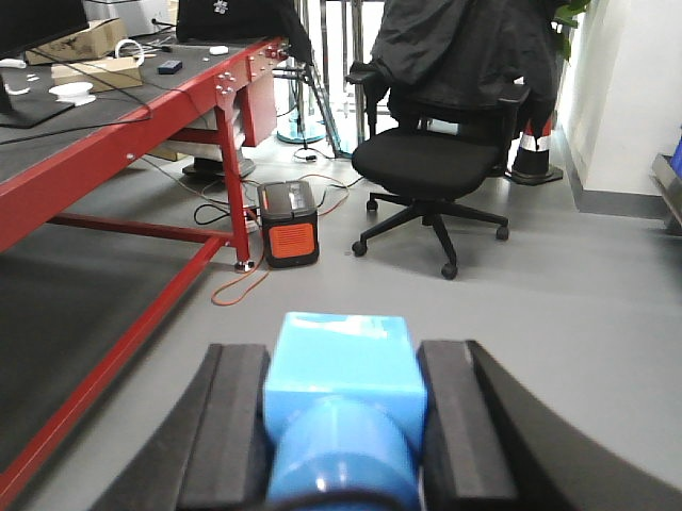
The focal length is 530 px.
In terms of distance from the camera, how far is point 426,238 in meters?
2.247

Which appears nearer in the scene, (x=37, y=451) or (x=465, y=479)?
(x=465, y=479)

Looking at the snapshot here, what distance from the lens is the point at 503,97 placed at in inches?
69.59

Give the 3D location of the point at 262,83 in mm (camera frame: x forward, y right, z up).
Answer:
(2089, -294, 610)

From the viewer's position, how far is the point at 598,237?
7.193ft

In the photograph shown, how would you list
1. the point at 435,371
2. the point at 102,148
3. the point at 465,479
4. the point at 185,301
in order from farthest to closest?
1. the point at 185,301
2. the point at 102,148
3. the point at 435,371
4. the point at 465,479

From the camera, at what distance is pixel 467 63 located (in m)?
2.018

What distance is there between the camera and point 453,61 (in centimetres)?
204.4

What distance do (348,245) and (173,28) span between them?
117.0 centimetres

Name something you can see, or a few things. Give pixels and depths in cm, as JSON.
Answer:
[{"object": "bright blue block", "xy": [344, 361], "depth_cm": 10.0}]

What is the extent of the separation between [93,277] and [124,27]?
95.5cm

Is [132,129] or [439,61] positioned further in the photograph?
[439,61]

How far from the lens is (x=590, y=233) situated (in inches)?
87.70

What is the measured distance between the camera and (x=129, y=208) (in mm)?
2571

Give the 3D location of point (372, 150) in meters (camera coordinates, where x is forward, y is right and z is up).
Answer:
(2.045, 0.137, 0.339)

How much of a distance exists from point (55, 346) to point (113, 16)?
4.015ft

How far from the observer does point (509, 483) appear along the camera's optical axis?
7.7 centimetres

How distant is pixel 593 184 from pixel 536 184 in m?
0.339
